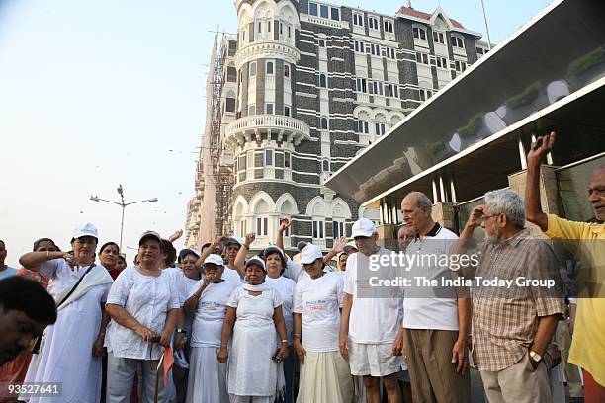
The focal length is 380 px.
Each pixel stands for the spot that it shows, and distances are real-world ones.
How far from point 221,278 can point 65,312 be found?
1.64 meters

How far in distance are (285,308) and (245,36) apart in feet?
92.8

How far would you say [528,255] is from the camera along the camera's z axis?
99.3 inches

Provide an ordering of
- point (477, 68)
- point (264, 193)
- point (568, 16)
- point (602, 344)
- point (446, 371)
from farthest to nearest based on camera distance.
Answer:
point (264, 193), point (477, 68), point (568, 16), point (446, 371), point (602, 344)

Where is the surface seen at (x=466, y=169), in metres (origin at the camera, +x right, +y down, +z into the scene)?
(5.07, -1.00, 11.74)

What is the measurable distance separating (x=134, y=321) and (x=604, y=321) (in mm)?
3648

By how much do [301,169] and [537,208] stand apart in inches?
1019

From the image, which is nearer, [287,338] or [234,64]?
[287,338]

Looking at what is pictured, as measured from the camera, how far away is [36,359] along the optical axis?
370 centimetres

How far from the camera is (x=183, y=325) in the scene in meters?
4.22

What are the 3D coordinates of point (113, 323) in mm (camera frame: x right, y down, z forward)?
(-1865, 1203, 3734)

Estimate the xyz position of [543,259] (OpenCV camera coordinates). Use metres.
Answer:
(1.57, 0.38, 2.47)

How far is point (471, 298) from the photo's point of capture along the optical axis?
2996mm

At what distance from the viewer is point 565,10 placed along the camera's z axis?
323 inches

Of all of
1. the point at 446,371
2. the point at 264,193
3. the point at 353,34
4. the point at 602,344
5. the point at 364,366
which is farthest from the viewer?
the point at 353,34

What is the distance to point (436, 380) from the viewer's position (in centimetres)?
301

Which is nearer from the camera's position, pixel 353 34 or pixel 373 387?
pixel 373 387

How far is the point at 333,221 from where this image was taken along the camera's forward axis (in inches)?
1117

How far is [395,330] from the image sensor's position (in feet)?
12.2

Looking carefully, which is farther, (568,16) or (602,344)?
(568,16)

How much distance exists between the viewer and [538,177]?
7.69 feet

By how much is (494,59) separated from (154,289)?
33.8 ft

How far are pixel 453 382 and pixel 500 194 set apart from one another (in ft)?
4.95
